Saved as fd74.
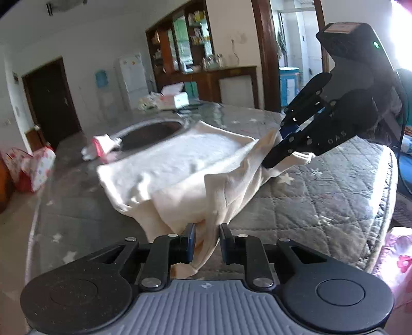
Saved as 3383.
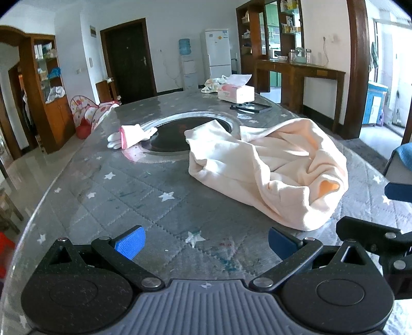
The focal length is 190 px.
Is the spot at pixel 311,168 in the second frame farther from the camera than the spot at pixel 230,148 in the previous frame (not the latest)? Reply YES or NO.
NO
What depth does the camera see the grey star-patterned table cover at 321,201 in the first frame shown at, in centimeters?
About 21.3 cm
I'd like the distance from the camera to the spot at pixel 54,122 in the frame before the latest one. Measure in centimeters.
About 313.4 cm
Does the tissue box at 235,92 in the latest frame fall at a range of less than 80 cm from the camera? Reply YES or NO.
YES
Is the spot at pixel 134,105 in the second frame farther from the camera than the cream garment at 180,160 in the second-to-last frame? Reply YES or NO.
YES
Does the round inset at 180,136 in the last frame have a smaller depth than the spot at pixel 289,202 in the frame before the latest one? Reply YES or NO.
NO
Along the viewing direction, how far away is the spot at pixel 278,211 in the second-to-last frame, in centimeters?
About 21.5 cm
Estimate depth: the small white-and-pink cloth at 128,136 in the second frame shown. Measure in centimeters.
About 42.4 cm
